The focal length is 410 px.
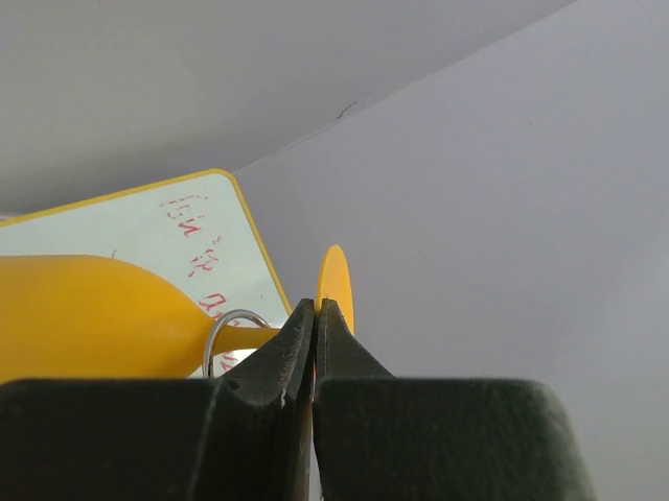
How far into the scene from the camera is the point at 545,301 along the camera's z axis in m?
0.549

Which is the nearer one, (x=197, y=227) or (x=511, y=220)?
(x=197, y=227)

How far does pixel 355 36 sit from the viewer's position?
422 millimetres

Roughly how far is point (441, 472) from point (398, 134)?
1.994ft

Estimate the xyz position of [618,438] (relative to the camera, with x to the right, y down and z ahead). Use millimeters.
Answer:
(365, 239, 527)

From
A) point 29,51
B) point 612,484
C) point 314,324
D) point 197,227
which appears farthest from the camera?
point 612,484

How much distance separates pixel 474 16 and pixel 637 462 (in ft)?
1.952

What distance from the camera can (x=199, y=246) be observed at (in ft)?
1.609

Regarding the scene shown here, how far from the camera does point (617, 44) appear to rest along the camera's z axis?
526 millimetres

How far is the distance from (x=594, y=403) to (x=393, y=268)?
318 mm

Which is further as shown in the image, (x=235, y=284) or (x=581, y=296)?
(x=581, y=296)

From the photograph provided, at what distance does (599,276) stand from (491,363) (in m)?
0.182

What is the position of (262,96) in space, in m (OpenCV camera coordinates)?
(-0.087, -0.183, 0.470)

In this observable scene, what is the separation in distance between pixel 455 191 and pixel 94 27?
1.486 feet

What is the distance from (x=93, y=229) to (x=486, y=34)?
21.30 inches

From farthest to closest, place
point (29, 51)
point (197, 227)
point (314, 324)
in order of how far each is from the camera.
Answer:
point (197, 227) > point (29, 51) > point (314, 324)

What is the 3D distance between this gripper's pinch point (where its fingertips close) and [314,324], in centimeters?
2.8

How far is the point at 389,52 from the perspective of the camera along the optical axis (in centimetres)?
48.3

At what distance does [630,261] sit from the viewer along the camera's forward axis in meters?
0.521

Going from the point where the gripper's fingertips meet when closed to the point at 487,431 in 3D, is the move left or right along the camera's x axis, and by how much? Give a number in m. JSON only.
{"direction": "right", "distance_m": 0.018}

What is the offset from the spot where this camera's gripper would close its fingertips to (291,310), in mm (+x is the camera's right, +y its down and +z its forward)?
(-52, 50, 363)

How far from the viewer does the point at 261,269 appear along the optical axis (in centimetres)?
51.2

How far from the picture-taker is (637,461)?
522 millimetres

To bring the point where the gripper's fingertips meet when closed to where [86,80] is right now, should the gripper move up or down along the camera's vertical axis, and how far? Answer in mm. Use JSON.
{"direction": "up", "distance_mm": 163}

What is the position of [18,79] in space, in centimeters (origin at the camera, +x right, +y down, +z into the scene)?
(-24.1, -13.2, 30.5)

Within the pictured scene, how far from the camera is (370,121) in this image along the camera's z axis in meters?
0.609

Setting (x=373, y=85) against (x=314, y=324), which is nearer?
(x=314, y=324)
